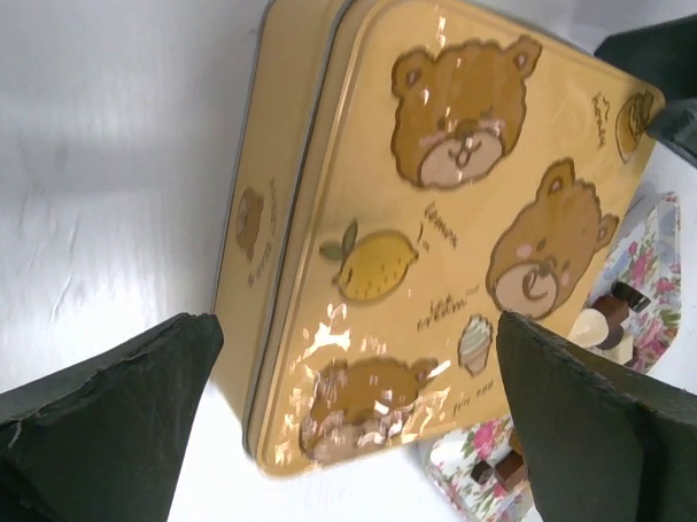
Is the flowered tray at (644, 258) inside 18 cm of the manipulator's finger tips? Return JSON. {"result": false}
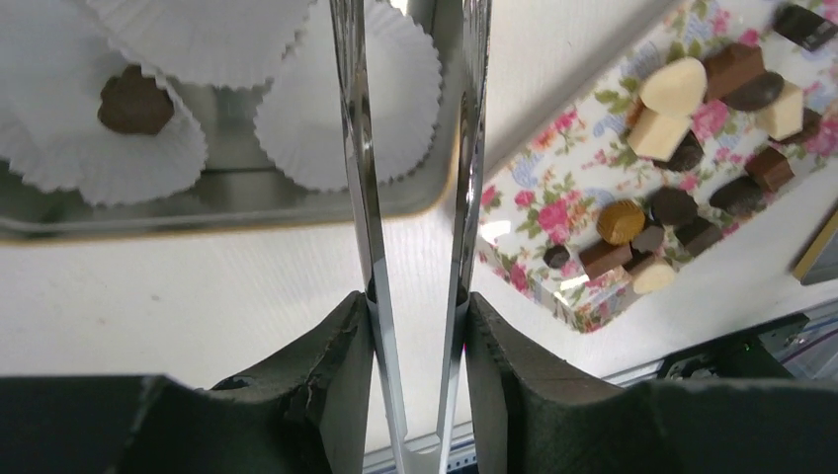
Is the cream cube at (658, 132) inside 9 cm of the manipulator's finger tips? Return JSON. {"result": false}
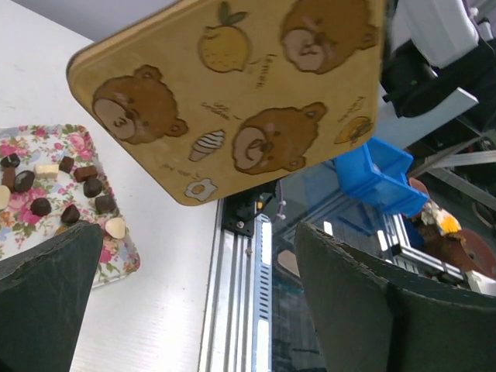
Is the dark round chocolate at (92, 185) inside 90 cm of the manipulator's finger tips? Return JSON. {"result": true}
